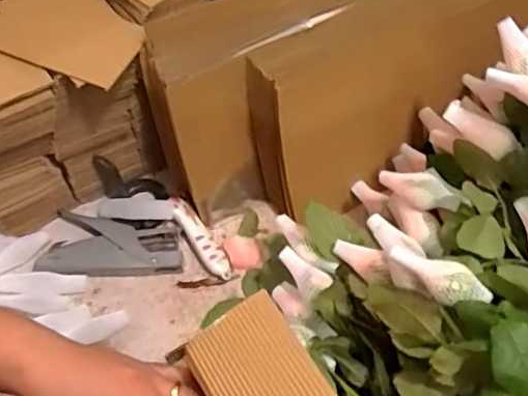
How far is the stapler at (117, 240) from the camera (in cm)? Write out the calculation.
Opposite edges: (43, 252), (183, 268)
Physical size ≈ 15.4 cm
Apparent size = √((183 − 43)² + (268 − 252)²) = 141 px
Focal length ≈ 590 px
Distance from the camera = focal length × physical size ÷ apparent size = 590 × 15.4 ÷ 141 = 64.4 cm
